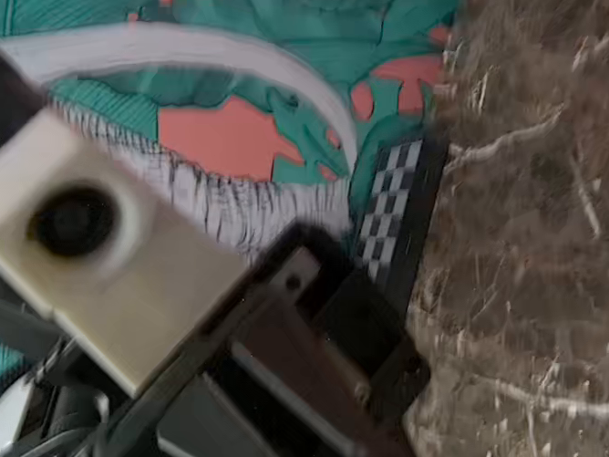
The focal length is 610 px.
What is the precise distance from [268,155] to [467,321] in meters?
0.344

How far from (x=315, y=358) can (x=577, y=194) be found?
399mm

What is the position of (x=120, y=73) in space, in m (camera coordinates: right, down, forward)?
(-0.209, -0.166, 0.747)

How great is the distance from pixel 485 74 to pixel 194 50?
34.9 centimetres

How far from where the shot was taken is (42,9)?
0.721 meters

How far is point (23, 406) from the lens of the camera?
31.8cm

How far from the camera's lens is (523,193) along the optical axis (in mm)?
556

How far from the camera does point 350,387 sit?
0.153 meters

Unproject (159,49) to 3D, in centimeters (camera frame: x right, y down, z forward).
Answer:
(-16.7, -19.6, 75.8)

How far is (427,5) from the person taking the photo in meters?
0.847

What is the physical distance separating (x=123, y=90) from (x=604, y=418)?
0.606 meters

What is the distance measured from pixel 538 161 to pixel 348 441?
0.467 meters

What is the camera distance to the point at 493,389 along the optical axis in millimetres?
517

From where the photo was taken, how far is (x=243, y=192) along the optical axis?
796mm

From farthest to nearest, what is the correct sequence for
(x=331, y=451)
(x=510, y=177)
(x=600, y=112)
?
1. (x=510, y=177)
2. (x=600, y=112)
3. (x=331, y=451)

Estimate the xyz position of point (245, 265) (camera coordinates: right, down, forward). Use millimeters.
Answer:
(-18, 12, 204)

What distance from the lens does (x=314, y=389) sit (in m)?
0.153

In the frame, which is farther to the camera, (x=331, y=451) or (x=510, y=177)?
(x=510, y=177)

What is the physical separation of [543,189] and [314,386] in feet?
1.431

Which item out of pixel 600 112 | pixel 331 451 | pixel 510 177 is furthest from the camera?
pixel 510 177

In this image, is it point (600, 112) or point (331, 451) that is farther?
point (600, 112)

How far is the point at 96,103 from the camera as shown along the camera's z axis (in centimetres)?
74.2
